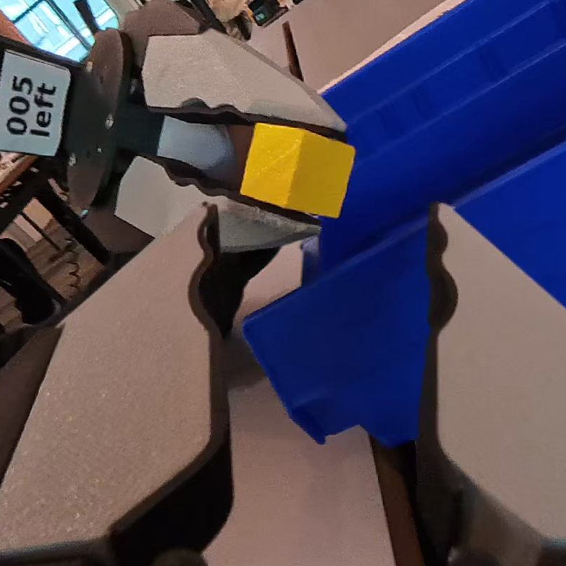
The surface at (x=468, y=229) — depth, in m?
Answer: roughly 0.115 meters
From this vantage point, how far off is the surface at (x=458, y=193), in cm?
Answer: roughly 36.7 centimeters
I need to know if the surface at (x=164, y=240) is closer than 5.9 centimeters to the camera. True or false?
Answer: false
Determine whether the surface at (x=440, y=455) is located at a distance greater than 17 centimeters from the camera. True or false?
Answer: false
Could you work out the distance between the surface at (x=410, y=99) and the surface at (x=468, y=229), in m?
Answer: roughly 0.253 meters
